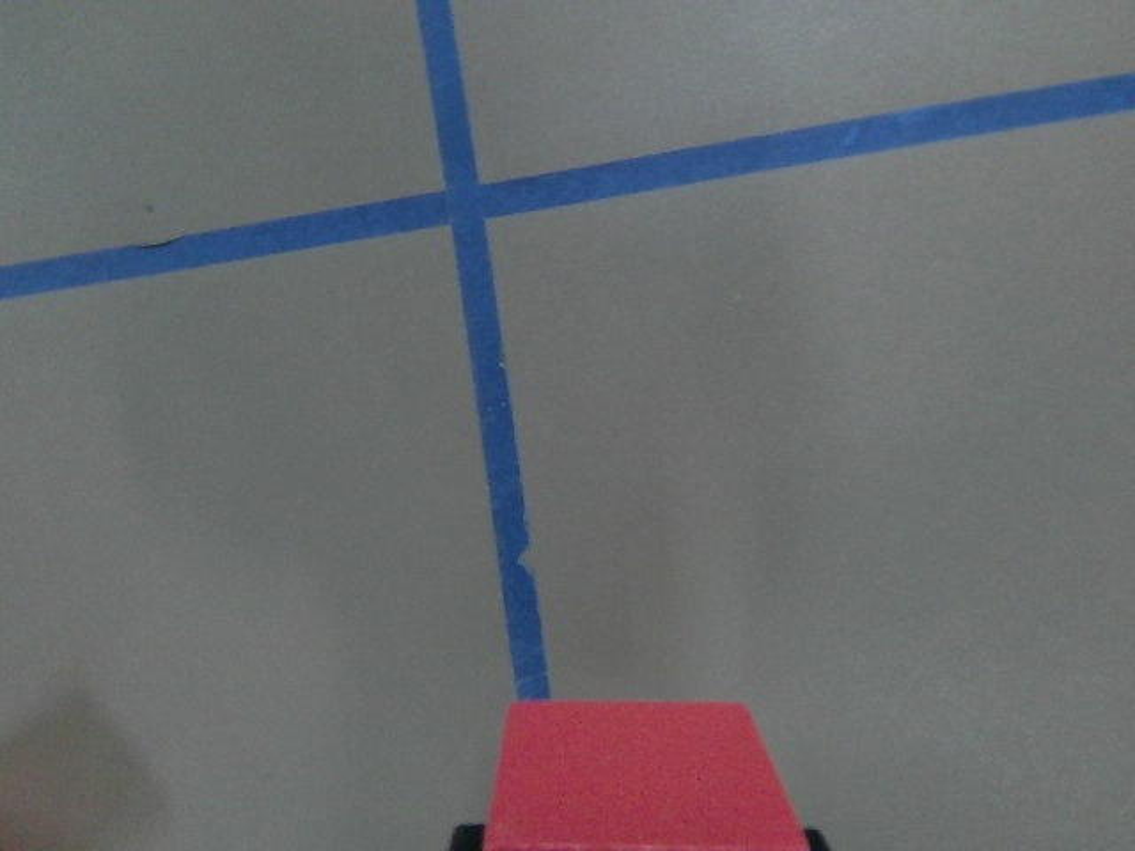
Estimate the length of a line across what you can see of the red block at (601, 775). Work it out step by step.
Physical size ≈ 5.0 cm
Opposite edges: (497, 775), (775, 775)
Apparent size = 775 - 497 = 278 px
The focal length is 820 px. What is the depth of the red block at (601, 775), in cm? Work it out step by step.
Depth = focal length * physical size / apparent size = 820 * 5.0 / 278 = 14.7 cm
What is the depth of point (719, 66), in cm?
22.9
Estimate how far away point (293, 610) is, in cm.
24.3
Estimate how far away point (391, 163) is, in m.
0.24
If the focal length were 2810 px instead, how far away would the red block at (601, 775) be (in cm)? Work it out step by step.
Depth = focal length * physical size / apparent size = 2810 * 5.0 / 278 = 50.5 cm
